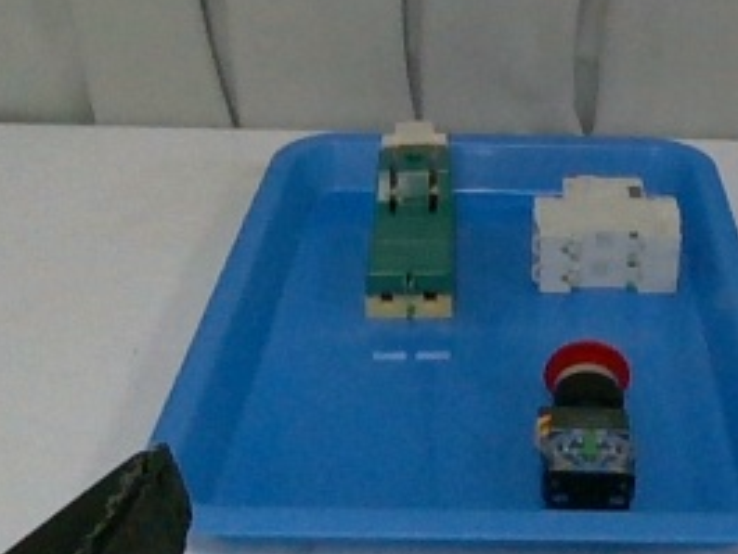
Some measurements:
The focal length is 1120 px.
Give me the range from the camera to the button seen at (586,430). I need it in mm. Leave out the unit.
445
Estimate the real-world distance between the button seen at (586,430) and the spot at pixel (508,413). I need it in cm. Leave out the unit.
6.7
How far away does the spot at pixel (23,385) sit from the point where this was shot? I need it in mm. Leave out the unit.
550
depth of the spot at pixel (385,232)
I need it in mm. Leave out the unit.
581
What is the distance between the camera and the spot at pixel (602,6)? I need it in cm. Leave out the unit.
67.7
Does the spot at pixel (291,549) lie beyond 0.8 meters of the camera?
No
